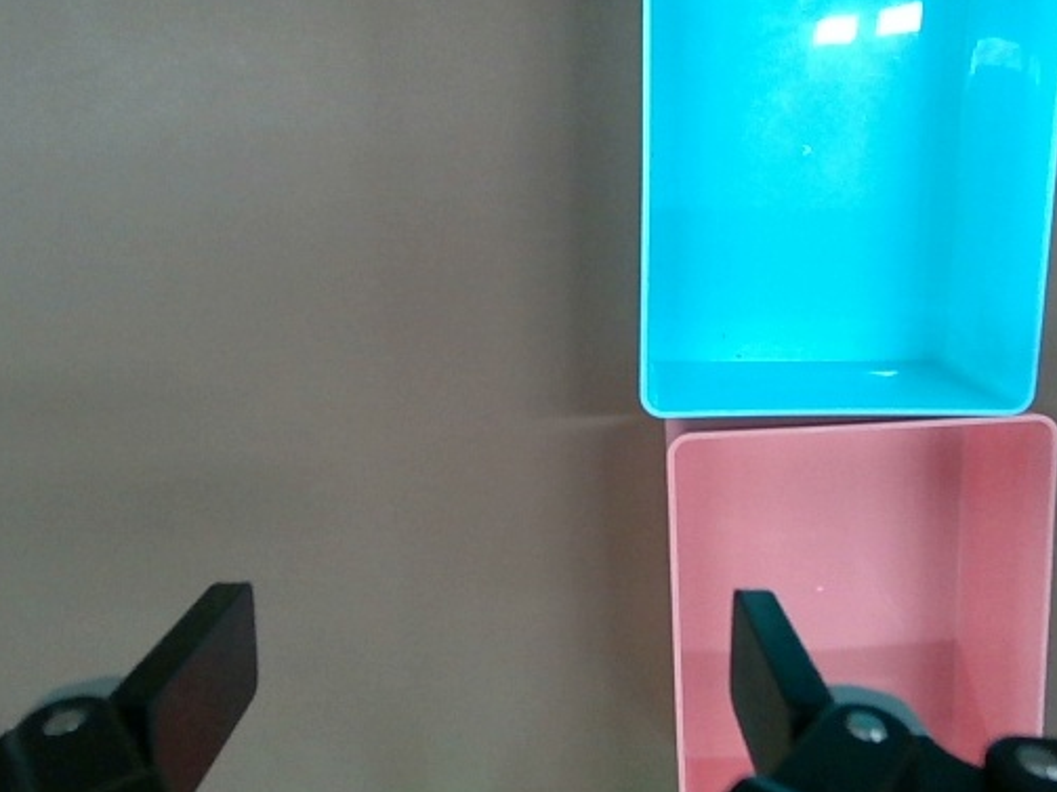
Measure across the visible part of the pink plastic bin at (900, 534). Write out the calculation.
True size: about 25.6 cm
Edge pixels: (673, 621), (1046, 607)
Apparent size = sqrt((1046 - 673)^2 + (621 - 607)^2) = 373 px
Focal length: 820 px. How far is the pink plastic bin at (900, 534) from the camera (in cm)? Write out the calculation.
Distance from the camera = focal length * true size / apparent size = 820 * 25.6 / 373 = 56.3 cm
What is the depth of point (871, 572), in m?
0.62
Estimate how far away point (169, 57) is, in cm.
56.2
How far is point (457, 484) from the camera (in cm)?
61.5
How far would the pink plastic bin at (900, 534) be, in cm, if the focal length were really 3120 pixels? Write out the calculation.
Distance from the camera = focal length * true size / apparent size = 3120 * 25.6 / 373 = 214.1 cm
